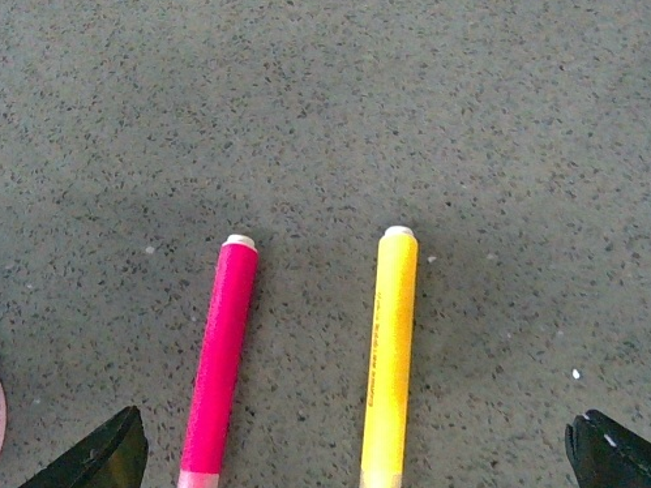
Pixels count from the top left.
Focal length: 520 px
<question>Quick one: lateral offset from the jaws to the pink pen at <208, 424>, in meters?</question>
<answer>0.045 meters to the left, more or less.</answer>
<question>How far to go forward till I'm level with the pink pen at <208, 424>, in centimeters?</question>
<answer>I'd say 7.3 centimeters.</answer>
